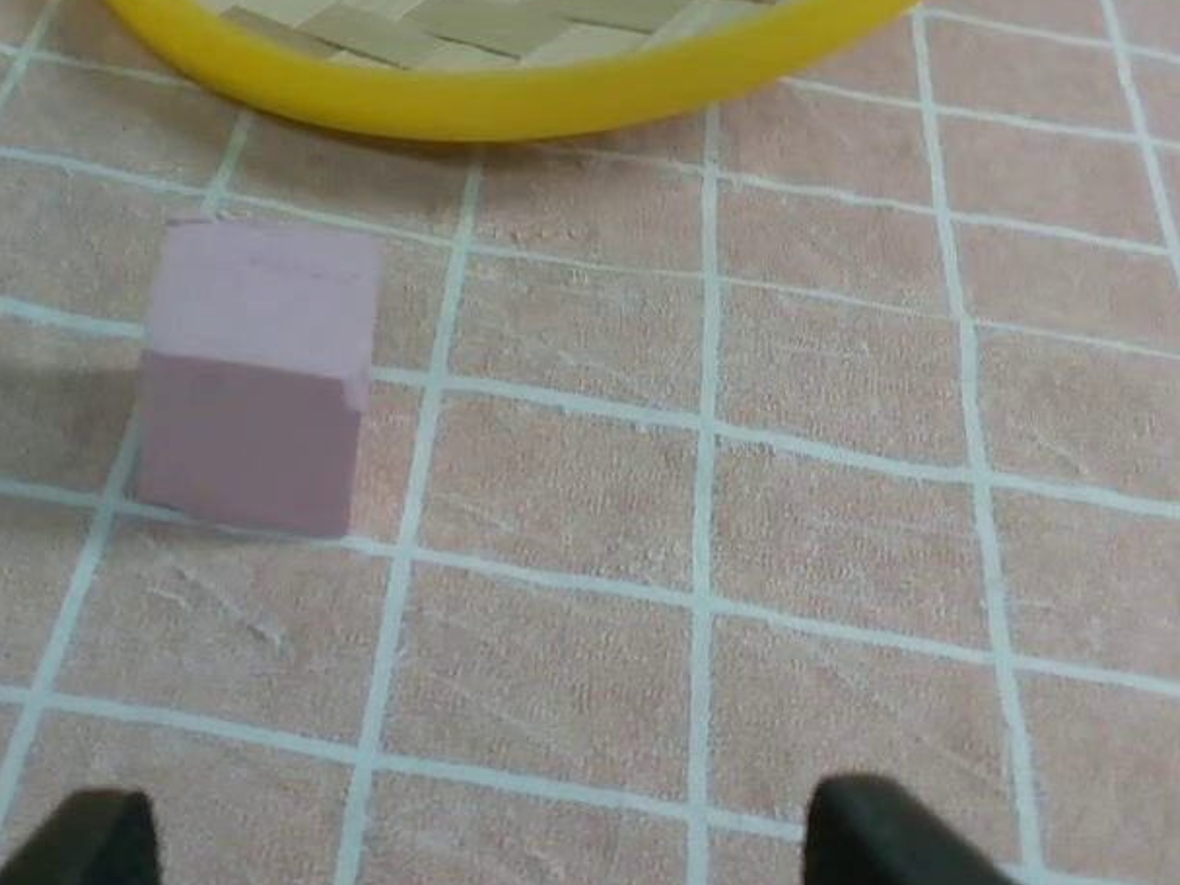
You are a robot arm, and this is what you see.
would the pink cube at (x=255, y=364) be more than 70 mm across
True or false?
=> False
